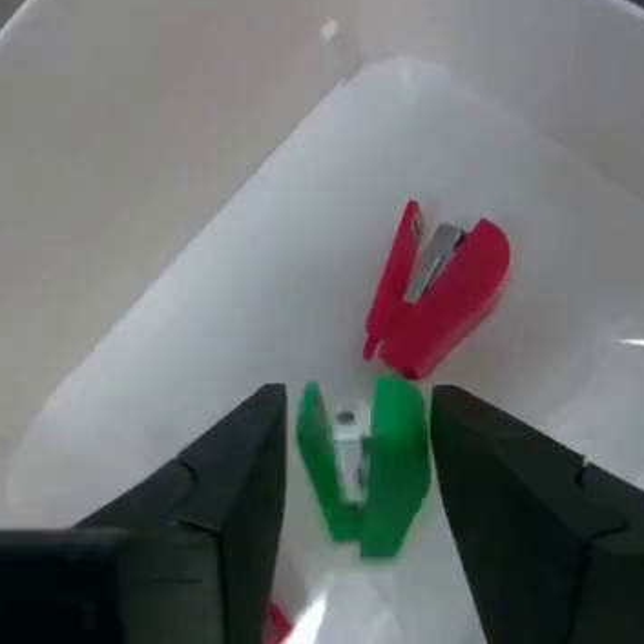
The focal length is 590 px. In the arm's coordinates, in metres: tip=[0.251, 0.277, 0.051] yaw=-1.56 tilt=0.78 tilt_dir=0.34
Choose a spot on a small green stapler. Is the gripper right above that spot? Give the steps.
Small green stapler: pixel (363, 466)
Going straight down, the gripper lands at: (363, 424)
Gap right in the image ≈ 0.001 m
Gap up in the image ≈ -0.008 m
Image right, in the arm's axes = (cos(yaw), sin(yaw)) = (cos(-1.56), sin(-1.56)) = (0.011, -1.000)
Image up, in the arm's axes = (-sin(yaw), cos(yaw)) = (1.000, 0.011)
Move = gap right × image right + gap up × image up = 0.001 × (0.011, -1.000) + (-0.008) × (1.000, 0.011) = (-0.008, -0.001) m
Target = tip + move = (0.251, 0.277) + (-0.008, -0.001) = (0.243, 0.276) m
Length of the move = √((-0.008)² + (-0.001)²) = 0.008 m
Lined up (within 0.02 m)? 0.008 < 0.02, so yes
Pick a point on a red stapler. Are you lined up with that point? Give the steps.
Red stapler: pixel (433, 289)
Going straight down, the gripper lands at: (363, 424)
Gap right in the image ≈ 0.012 m
Gap up in the image ≈ 0.037 m
Image right, in the arm's axes = (cos(yaw), sin(yaw)) = (cos(-1.56), sin(-1.56)) = (0.011, -1.000)
Image up, in the arm's axes = (-sin(yaw), cos(yaw)) = (1.000, 0.011)
Move = gap right × image right + gap up × image up = 0.012 × (0.011, -1.000) + 0.037 × (1.000, 0.011) = (0.037, -0.012) m
Target = tip + move = (0.251, 0.277) + (0.037, -0.012) = (0.288, 0.265) m
Length of the move = √(0.037² + (-0.012)²) = 0.039 m
Lined up (within 0.02 m)? 0.039 ≥ 0.02, so no
